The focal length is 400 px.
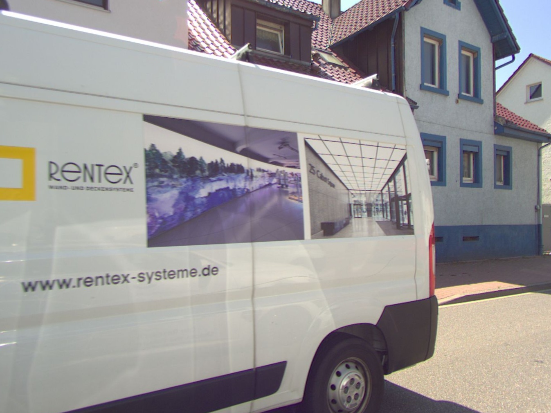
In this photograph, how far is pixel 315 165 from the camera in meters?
2.67

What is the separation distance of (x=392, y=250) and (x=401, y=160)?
67 centimetres

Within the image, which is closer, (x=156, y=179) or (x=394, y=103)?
(x=156, y=179)

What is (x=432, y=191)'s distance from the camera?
11.0ft

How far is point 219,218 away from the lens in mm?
2231

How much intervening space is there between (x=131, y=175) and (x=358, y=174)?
1.60 m

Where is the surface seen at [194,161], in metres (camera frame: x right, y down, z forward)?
(-0.45, -0.24, 2.20)

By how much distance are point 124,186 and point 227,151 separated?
62 cm

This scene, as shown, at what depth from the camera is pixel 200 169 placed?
7.20 ft

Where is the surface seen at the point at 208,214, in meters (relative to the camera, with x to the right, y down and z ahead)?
(-0.37, 0.04, 2.19)

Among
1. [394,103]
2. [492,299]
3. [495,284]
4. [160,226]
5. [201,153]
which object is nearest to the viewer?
[160,226]

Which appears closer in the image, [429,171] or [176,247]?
[176,247]

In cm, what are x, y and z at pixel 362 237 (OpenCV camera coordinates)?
(60, 21, 285)

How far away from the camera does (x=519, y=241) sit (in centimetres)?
1563

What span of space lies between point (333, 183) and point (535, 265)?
1171 centimetres

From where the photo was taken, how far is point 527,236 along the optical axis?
626 inches

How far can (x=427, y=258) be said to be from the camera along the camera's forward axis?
3.26 metres

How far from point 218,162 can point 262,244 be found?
1.74ft

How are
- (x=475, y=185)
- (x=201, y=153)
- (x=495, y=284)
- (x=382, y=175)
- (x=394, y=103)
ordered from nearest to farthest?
(x=201, y=153) → (x=382, y=175) → (x=394, y=103) → (x=495, y=284) → (x=475, y=185)

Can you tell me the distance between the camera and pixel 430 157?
11.1 feet

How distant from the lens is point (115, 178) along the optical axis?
6.33 ft

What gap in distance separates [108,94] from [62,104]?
23cm

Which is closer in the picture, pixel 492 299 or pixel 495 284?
pixel 492 299
